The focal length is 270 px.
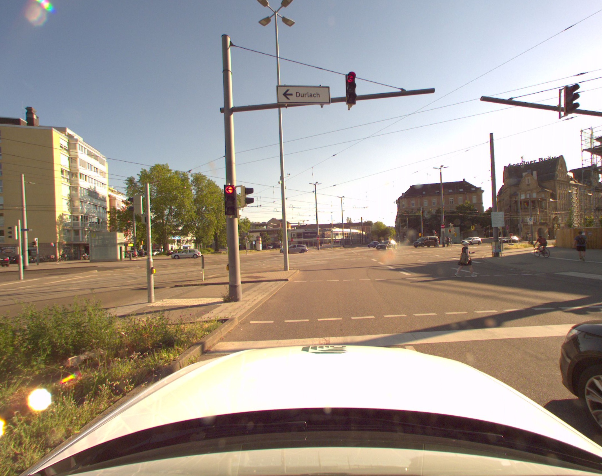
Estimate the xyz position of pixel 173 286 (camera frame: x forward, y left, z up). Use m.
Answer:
(11.99, 5.32, -2.02)

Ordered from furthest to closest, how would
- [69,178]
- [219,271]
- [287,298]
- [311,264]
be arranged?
[69,178]
[311,264]
[219,271]
[287,298]

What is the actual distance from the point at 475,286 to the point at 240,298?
7.64m

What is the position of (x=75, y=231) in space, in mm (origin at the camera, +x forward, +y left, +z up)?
(56359, 43306, 1270)

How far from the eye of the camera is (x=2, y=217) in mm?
48981

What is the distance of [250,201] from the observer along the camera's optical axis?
25.5ft

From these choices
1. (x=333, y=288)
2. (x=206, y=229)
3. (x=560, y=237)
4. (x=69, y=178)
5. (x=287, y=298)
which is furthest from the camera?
(x=206, y=229)

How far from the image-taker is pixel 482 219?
71975 mm

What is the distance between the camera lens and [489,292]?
7.80m

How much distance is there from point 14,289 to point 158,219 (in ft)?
159

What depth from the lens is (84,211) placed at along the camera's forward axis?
57.0 m

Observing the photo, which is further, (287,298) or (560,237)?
(560,237)

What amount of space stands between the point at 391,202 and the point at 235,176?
24.9 m

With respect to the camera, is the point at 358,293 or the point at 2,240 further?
the point at 2,240

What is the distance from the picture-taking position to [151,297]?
8.38 meters

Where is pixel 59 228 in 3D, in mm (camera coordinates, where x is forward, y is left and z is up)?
(51264, 42116, 1639)

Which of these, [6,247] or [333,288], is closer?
[333,288]

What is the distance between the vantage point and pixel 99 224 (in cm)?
6274

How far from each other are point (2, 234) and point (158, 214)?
23.5m

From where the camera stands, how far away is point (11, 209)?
161 ft

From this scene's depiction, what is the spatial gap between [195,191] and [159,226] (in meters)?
13.0

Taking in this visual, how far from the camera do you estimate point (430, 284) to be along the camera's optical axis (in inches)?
383

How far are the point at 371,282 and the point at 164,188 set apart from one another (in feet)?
179
